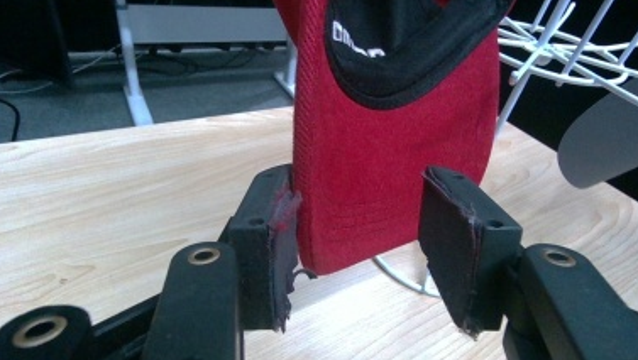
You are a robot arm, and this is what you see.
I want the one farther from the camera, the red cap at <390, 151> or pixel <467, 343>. pixel <467, 343>
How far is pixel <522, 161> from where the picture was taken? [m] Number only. 0.539
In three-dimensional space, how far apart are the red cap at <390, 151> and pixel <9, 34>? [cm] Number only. 176.2
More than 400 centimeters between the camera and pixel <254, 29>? No
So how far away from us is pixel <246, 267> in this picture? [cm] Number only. 7.2
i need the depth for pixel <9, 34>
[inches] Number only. 53.7
